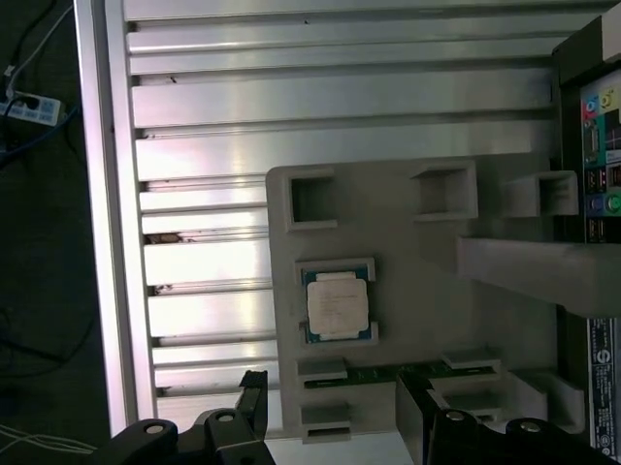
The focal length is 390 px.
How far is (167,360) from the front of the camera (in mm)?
295

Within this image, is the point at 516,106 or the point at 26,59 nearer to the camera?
the point at 516,106

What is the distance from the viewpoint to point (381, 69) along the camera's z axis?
0.290 metres

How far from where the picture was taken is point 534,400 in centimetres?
26.7

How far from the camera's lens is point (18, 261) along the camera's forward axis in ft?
3.573

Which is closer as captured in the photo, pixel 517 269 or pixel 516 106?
pixel 517 269

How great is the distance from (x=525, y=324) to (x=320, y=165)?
0.201 meters

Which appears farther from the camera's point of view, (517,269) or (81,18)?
(81,18)

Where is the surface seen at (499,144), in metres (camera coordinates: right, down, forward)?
(0.145, -0.071, 0.293)

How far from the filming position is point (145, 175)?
0.287 metres

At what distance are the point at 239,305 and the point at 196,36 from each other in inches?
8.08

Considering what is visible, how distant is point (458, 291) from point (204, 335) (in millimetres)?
198

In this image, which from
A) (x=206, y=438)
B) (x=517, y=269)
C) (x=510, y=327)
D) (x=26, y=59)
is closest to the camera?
(x=206, y=438)

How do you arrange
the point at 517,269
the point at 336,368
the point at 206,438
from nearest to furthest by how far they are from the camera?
1. the point at 206,438
2. the point at 517,269
3. the point at 336,368

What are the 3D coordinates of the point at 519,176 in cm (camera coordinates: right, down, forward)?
(15.9, -4.6, 29.0)

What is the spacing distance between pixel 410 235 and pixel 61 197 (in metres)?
1.119

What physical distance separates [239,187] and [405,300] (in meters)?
0.152

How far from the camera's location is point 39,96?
1.051 metres

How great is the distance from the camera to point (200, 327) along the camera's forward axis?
0.294 metres

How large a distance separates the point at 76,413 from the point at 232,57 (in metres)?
1.234

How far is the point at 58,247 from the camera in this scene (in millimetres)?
1089

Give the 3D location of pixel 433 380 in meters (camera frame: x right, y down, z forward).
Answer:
(0.088, 0.103, 0.274)

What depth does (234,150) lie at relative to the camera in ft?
0.946
